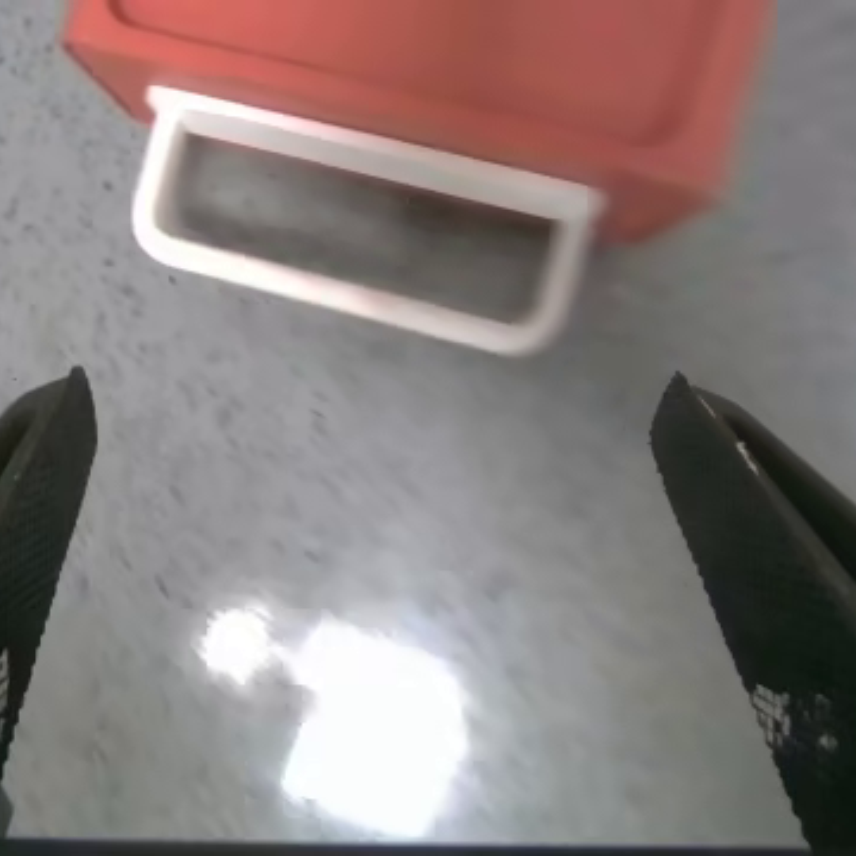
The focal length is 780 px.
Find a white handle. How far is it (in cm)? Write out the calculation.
Location: (471, 179)
Endpoints: (143, 169), (577, 278)
Size in the image = √((577 - 143)² + (278 - 169)²) = 447 px
Physical size ≈ 14.8 cm
Distance from the camera = focal length × physical size / size in the image = 780 × 14.8 / 447 = 25.8 cm
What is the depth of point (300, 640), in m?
0.306
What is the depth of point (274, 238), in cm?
30.2
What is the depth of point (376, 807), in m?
0.304
